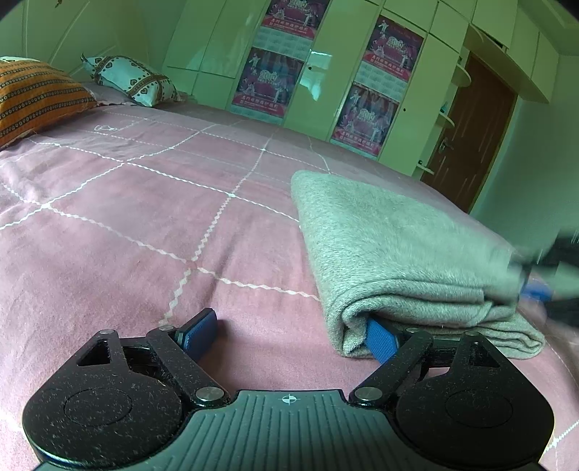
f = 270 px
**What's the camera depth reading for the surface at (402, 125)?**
About 5.8 ft.

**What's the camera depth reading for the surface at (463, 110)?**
About 6.8 ft.

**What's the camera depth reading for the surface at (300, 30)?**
About 4.7 ft.

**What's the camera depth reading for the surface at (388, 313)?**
About 0.4 ft.

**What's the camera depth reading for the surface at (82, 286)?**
About 0.4 ft.

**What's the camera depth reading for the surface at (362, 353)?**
About 0.5 ft.

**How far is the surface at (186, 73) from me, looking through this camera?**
About 5.2 ft.

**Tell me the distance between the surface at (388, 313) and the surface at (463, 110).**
About 9.9 ft.

